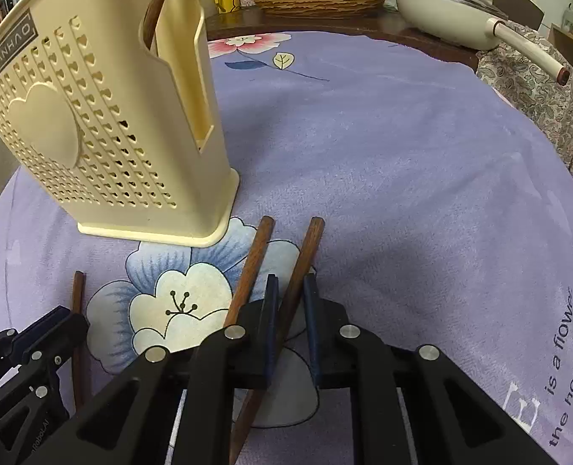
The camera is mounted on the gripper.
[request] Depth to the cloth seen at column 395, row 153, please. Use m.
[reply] Approx. 0.168 m
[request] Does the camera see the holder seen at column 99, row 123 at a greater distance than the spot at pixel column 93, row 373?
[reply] No
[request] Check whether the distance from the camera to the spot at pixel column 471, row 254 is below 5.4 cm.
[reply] No
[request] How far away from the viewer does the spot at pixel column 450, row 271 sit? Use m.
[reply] Approx. 0.119 m
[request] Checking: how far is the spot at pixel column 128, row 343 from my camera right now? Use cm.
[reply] Approx. 11.6 cm
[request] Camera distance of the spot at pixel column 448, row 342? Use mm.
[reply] Approx. 101 mm
